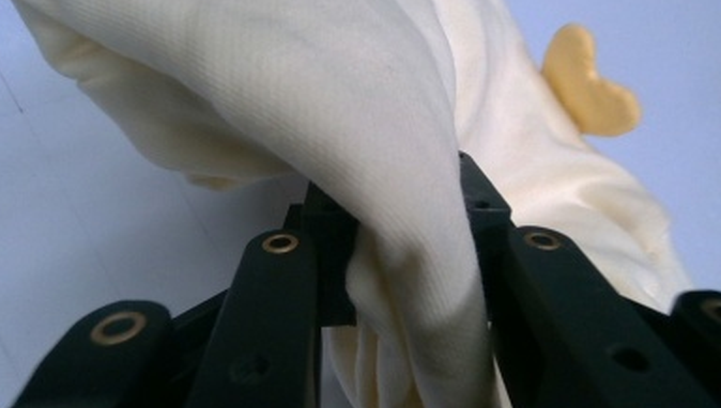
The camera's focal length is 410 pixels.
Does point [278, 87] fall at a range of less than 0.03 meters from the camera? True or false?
false

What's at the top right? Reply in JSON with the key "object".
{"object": "yellow heart-shaped piece"}

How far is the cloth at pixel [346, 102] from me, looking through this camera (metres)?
about 0.072 meters

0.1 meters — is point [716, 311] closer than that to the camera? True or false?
true

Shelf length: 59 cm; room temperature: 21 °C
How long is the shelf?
The shelf is 59 cm long.

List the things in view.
Cream fabric, black gripper, yellow heart-shaped piece, pale surface

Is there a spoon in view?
No, there's no spoon in view.

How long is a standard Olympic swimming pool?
50 metres

